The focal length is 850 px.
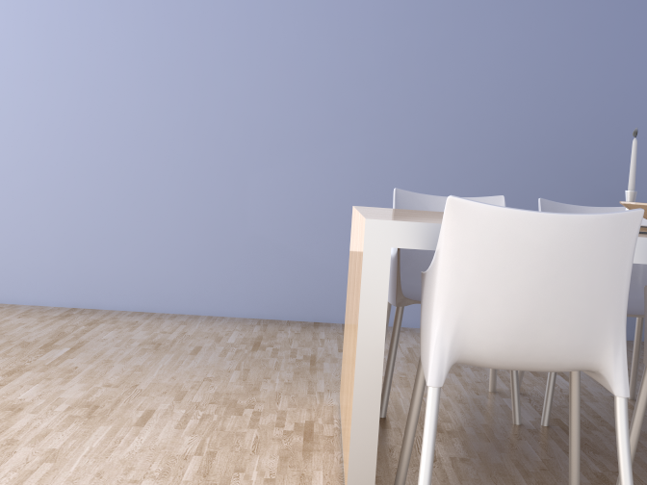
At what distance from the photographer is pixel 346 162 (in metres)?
4.77

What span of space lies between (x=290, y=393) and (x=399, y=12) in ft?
7.95

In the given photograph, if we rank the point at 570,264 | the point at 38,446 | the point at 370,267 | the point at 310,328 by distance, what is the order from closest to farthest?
the point at 570,264
the point at 370,267
the point at 38,446
the point at 310,328

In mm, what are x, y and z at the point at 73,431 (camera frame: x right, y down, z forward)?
(-747, 565, 2646)

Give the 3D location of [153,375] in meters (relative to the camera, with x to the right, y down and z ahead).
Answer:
(-0.66, 0.52, 3.39)

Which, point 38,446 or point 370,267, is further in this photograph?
point 38,446

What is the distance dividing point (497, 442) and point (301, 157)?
2.41m

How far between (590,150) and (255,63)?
1958 millimetres

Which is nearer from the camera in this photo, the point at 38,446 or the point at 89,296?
the point at 38,446

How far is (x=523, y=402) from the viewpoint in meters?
3.28

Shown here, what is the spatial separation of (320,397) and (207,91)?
2.19 meters

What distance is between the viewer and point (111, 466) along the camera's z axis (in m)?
2.36

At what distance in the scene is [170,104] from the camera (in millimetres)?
4757

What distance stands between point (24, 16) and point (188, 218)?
1414 mm

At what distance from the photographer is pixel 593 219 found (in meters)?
1.80

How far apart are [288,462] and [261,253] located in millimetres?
2430

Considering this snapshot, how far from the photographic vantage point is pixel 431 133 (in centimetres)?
476

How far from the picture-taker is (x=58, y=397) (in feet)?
9.86

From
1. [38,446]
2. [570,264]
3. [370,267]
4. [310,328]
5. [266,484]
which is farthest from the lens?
[310,328]

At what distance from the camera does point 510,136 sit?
476 cm

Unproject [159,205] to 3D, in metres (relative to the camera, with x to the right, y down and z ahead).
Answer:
(-0.91, -0.21, 4.80)

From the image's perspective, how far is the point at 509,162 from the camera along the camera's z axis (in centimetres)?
477
